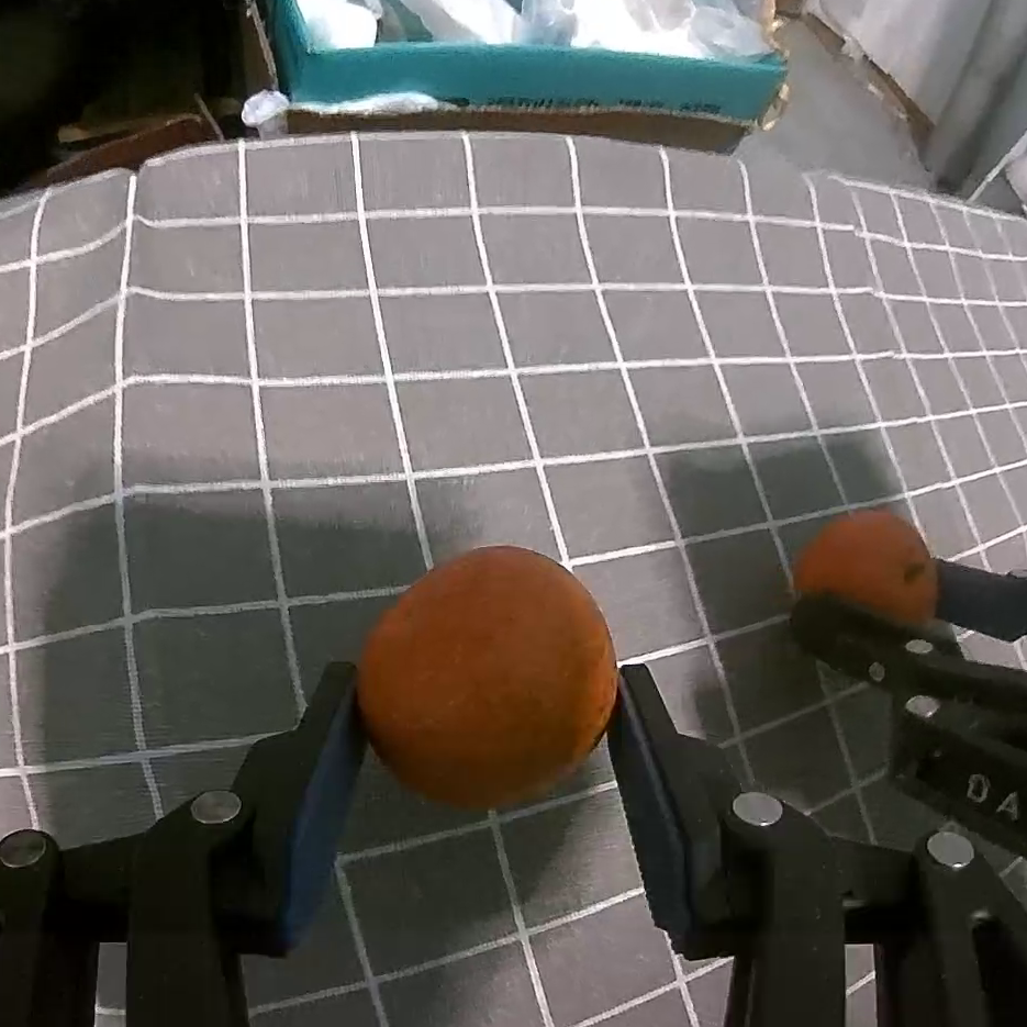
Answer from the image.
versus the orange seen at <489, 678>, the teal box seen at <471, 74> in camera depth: farther
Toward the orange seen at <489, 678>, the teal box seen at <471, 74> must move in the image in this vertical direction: down.
